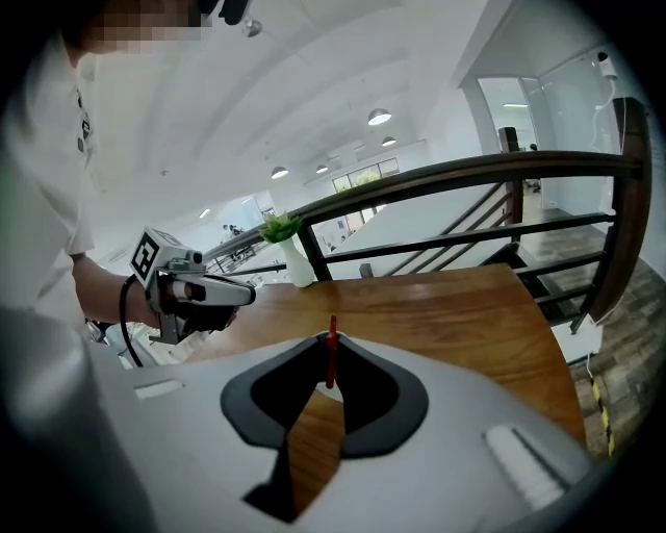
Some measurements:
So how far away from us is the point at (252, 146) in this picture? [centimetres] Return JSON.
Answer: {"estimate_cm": 395.9}
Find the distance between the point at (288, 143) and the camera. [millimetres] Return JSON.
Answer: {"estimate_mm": 4605}
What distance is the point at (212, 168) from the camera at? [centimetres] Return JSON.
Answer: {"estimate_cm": 376.7}
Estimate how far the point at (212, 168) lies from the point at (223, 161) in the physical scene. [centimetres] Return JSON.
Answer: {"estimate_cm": 38.7}
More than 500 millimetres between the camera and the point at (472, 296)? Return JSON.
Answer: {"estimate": false}
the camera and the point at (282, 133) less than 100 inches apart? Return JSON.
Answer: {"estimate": false}
